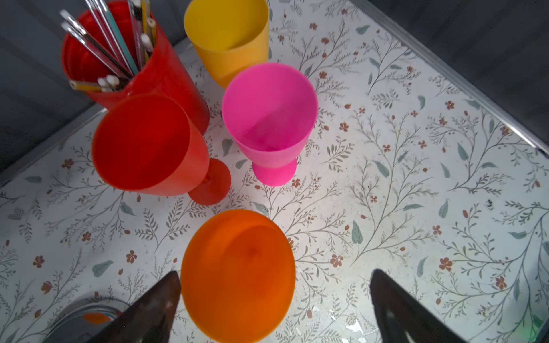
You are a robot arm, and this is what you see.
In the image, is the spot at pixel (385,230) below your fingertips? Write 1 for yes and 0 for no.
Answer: 0
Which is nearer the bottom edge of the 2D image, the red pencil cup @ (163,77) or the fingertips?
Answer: the fingertips
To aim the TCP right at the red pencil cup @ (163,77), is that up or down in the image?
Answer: up
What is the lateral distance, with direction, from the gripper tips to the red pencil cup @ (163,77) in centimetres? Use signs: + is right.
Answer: -12.1
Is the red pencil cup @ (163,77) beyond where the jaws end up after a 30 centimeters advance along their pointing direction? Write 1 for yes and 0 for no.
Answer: 0
